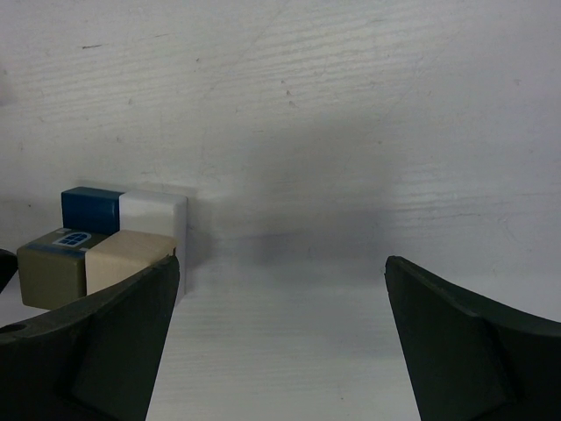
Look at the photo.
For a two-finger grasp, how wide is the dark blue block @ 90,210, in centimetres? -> 2.9 cm
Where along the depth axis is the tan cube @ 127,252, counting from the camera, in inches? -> 5.9 in
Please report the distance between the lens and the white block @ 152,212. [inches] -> 6.6 in
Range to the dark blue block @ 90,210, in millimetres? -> 168 mm
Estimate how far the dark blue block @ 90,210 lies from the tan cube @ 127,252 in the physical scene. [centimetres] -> 3.7 cm
